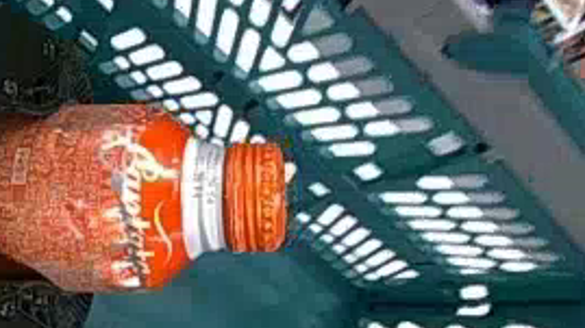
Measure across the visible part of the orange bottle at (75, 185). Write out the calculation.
Actual size ≈ 5.9 cm
Edge pixels: (75, 105), (75, 289)
Apparent size = 289 − 105 = 184 px
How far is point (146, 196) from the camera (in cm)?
13.6
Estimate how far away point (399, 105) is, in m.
0.219
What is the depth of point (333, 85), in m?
0.228
